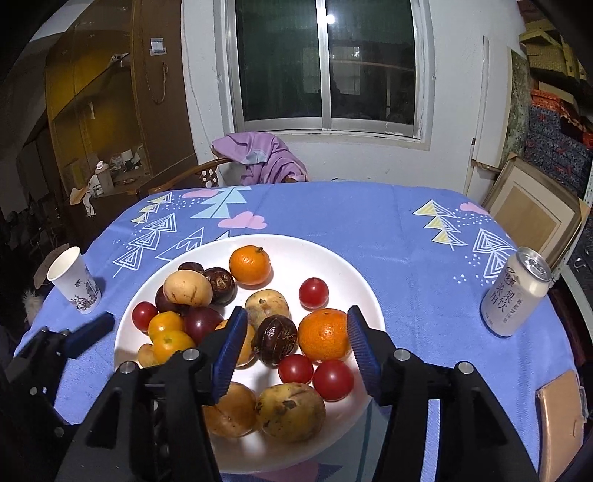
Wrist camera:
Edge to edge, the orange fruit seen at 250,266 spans 4.5 cm.
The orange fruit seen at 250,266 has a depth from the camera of 23.3 cm.
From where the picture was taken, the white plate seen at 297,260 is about 26.5 cm away.
